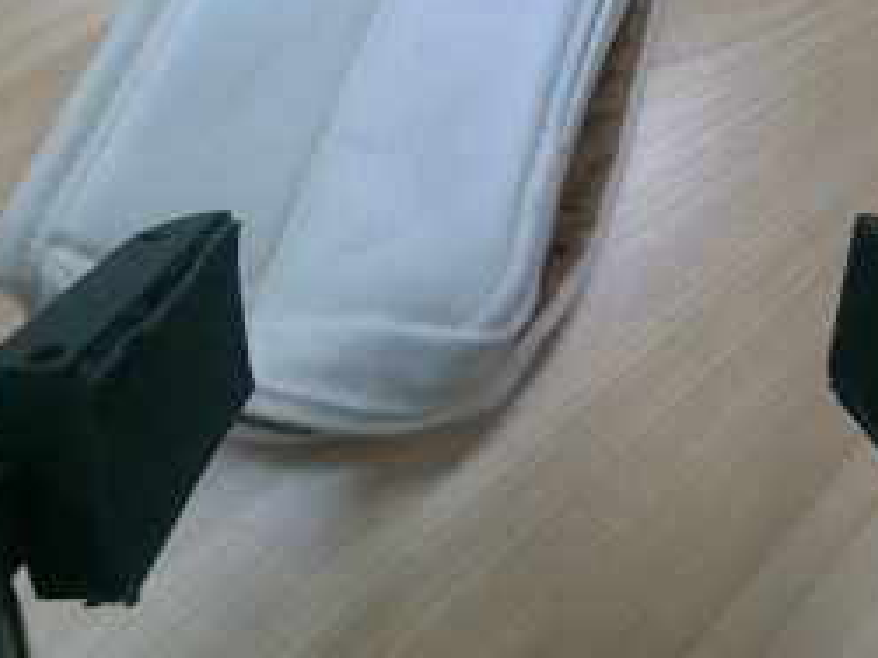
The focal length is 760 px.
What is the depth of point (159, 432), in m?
0.080
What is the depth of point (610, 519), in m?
0.162
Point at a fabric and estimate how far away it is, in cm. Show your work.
Position in the image: (337, 89)
Edges: (103, 53), (567, 158)
Apparent size = sqrt((567 - 103)**2 + (158 - 53)**2) = 476 px
True size ~ 12.0 cm
Depth = focal length * true size / apparent size = 760 * 12.0 / 476 = 19.2 cm
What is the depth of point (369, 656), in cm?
14.9
